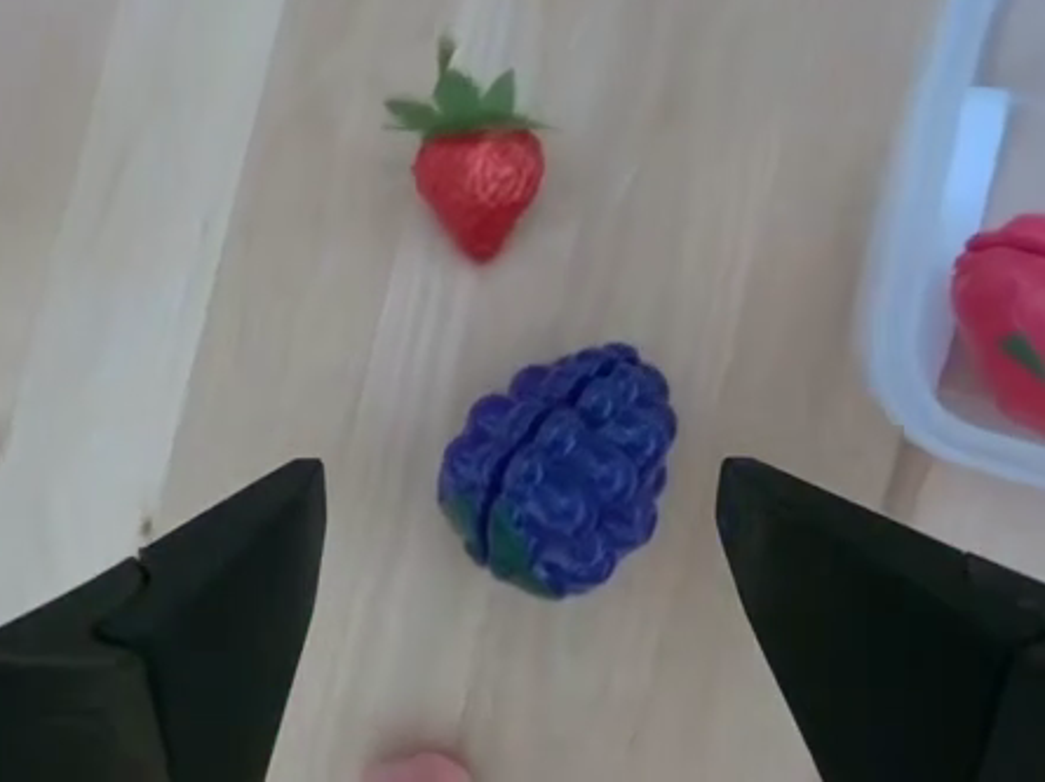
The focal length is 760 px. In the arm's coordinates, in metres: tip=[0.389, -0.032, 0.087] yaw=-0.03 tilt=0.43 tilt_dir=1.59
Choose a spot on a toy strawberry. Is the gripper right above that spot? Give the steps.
Toy strawberry: pixel (477, 172)
Where the gripper would land: (514, 477)
Gap right in the image ≈ -0.008 m
Gap up in the image ≈ 0.070 m
Image right, in the arm's axes = (cos(yaw), sin(yaw)) = (cos(-0.03), sin(-0.03)) = (1.000, -0.030)
Image up, in the arm's axes = (-sin(yaw), cos(yaw)) = (0.030, 1.000)
Move = gap right * image right + gap up * image up = -0.008 * (1.000, -0.030) + 0.070 * (0.030, 1.000) = (-0.006, 0.070) m
Target = tip + move = (0.389, -0.032) + (-0.006, 0.070) = (0.383, 0.038) m
Length of the move = sqrt((-0.006)^2 + 0.070^2) = 0.070 m
Lined up (within 0.02 m)? 0.070 >= 0.02, so no
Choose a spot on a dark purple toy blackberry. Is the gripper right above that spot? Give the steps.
Dark purple toy blackberry: pixel (560, 470)
Where the gripper would land: (514, 477)
Gap right in the image ≈ 0.009 m
Gap up in the image ≈ 0.001 m
Image right, in the arm's axes = (cos(yaw), sin(yaw)) = (cos(-0.03), sin(-0.03)) = (1.000, -0.030)
Image up, in the arm's axes = (-sin(yaw), cos(yaw)) = (0.030, 1.000)
Move = gap right * image right + gap up * image up = 0.009 * (1.000, -0.030) + 0.001 * (0.030, 1.000) = (0.009, 0.001) m
Target = tip + move = (0.389, -0.032) + (0.009, 0.001) = (0.398, -0.031) m
Length of the move = sqrt(0.009^2 + 0.001^2) = 0.009 m
Lined up (within 0.02 m)? 0.009 < 0.02, so yes
